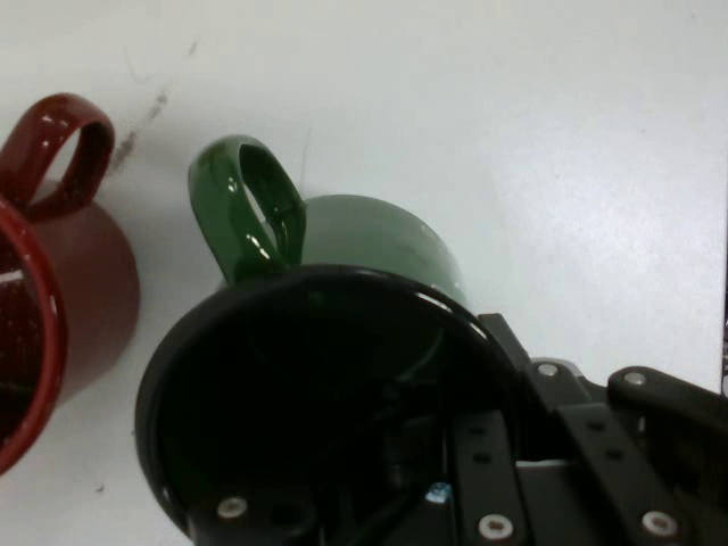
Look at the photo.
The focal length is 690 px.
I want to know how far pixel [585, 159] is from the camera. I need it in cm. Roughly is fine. 28 cm.
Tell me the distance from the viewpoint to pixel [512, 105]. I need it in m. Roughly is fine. I'd say 0.28 m.
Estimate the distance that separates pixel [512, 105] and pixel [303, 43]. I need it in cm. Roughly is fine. Somewhere around 9 cm.
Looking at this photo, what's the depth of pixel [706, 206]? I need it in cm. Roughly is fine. 28 cm, roughly.
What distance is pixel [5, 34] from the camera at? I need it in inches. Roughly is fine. It's 10 in away.
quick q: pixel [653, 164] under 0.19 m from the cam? no
